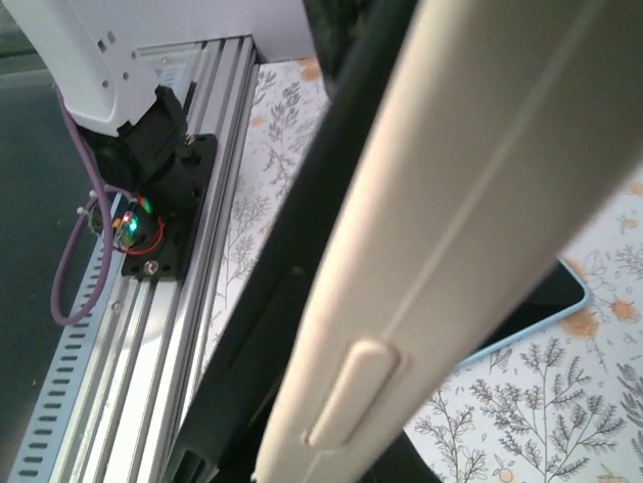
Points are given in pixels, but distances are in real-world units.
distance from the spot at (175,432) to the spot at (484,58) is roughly 40.8 centimetres
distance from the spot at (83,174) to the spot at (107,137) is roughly 22.8 centimetres
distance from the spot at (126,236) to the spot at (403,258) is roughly 46.6 centimetres
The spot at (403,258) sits 3.9 centimetres from the camera.
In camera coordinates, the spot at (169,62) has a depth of 65.6 centimetres.
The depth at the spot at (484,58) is 3.0 centimetres.
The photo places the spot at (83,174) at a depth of 55.4 centimetres.
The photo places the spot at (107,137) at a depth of 36.3 centimetres.
